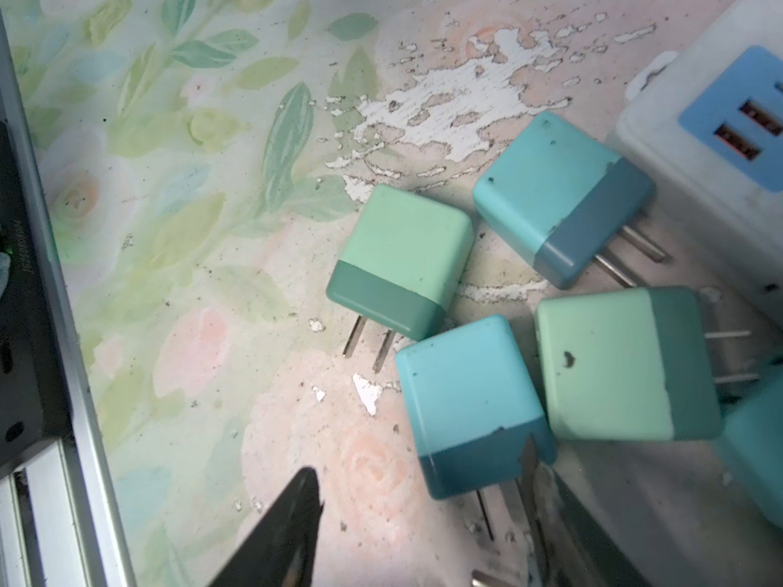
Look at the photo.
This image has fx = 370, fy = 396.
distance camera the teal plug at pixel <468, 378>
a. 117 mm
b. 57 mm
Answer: a
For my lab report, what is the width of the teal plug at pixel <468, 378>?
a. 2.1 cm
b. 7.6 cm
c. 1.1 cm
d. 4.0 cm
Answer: d
